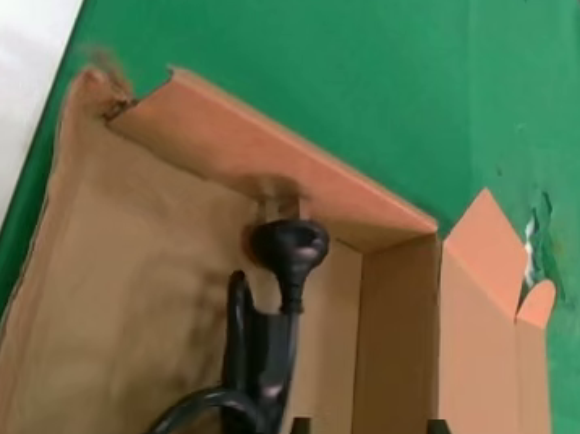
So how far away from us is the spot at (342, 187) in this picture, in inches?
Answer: 11.8
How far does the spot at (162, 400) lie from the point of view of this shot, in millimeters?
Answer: 263
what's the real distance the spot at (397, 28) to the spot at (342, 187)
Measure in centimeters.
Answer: 20.3
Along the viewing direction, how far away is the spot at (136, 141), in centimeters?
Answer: 27.6
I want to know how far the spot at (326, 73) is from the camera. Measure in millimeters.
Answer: 384
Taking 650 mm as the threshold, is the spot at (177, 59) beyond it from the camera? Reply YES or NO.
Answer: NO
